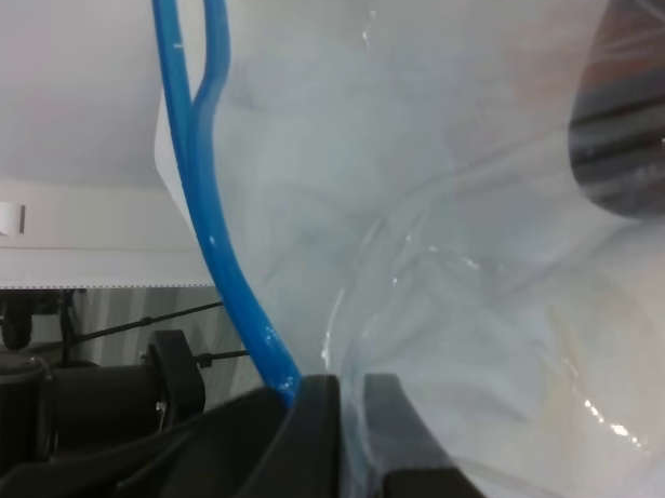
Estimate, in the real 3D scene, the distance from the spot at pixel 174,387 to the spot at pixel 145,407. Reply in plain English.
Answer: Measured in 3D, the distance from the spot at pixel 174,387 to the spot at pixel 145,407 is 31 millimeters.
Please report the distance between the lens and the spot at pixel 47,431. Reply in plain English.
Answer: The photo places the spot at pixel 47,431 at a depth of 544 millimeters.
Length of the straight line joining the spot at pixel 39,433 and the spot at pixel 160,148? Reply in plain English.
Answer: As the crow flies, the spot at pixel 39,433 to the spot at pixel 160,148 is 435 millimeters.
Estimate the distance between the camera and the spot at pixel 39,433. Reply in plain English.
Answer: The range from the camera to the spot at pixel 39,433 is 545 millimeters.
